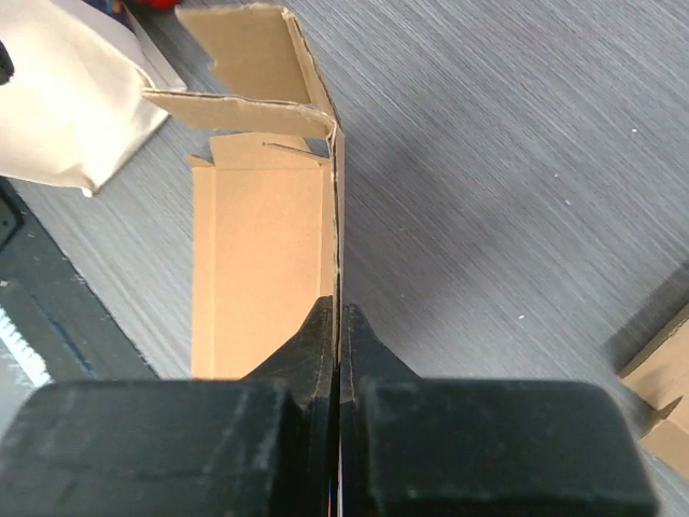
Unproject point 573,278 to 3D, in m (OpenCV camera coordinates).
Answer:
(0.166, 0.015, 0.307)

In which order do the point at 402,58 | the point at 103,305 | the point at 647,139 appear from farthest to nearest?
1. the point at 103,305
2. the point at 402,58
3. the point at 647,139

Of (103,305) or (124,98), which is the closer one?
(124,98)

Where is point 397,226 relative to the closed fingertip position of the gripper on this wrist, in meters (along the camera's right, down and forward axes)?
(0.044, -0.043, 0.189)

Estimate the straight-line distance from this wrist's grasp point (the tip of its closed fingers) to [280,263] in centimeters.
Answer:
16.5

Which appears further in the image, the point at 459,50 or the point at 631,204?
the point at 459,50

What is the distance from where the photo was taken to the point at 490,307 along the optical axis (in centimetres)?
32.4

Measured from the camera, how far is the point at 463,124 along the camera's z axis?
0.320 meters

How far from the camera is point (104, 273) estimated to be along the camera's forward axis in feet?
1.364

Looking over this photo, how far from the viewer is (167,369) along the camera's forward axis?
0.404 metres

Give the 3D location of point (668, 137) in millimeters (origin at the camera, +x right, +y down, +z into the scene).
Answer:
(221, -83, 286)

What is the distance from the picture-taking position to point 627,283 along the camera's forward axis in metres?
0.298

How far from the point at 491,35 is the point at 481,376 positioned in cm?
25.9

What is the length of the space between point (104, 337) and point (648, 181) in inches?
19.26

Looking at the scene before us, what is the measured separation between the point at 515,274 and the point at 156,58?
0.362 metres

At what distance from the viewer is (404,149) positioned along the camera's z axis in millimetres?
333

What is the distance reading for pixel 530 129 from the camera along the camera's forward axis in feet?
1.012

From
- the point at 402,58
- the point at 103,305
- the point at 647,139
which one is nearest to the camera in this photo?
the point at 647,139

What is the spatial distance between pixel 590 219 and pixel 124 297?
1.360 feet

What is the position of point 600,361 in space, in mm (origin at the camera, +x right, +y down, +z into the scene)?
(186, 76, 306)

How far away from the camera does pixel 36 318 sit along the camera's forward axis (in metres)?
0.439

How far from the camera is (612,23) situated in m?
0.290

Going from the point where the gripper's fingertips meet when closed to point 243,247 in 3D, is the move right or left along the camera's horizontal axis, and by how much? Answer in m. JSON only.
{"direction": "left", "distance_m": 0.076}

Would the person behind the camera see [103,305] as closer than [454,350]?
No

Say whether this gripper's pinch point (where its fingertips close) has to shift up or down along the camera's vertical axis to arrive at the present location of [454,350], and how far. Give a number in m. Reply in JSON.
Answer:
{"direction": "down", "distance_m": 0.055}

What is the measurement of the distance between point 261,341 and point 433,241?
156 mm

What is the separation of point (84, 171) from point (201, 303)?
6.58 inches
